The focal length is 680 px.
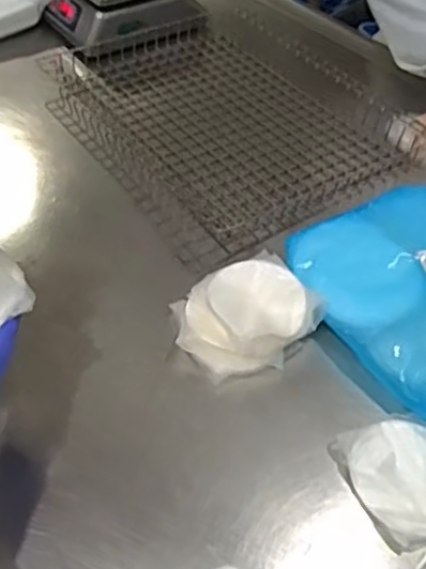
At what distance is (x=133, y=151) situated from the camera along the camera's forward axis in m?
1.055

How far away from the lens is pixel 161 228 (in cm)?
97.2

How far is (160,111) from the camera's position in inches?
44.72

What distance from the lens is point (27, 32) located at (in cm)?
122.8

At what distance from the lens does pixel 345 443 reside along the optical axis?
2.497 feet

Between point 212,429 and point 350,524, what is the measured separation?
17.4 cm

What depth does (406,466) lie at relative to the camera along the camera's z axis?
0.751 metres

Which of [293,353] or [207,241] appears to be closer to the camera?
[293,353]

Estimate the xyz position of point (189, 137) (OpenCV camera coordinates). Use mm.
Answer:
(-39, -237, 1097)

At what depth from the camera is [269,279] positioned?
84.8cm

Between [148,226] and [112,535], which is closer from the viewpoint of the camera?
[112,535]

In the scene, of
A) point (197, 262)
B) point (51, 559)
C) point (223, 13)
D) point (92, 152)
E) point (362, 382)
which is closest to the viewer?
point (51, 559)

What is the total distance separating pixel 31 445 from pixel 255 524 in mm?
256

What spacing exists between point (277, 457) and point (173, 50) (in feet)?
2.710

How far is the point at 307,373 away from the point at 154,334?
192mm

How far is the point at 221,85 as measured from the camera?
1225mm

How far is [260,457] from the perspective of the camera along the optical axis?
2.478ft

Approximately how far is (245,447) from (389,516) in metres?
0.161

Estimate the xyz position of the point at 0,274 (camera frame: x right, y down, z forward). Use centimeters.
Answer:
(-21.0, -1.0, 65.3)

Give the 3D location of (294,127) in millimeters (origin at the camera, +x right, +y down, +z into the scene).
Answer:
(136, -265, 1168)

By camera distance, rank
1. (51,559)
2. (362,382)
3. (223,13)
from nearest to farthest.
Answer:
(51,559)
(362,382)
(223,13)

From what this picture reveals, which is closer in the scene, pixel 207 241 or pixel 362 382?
pixel 362 382

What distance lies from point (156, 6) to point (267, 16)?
234 millimetres
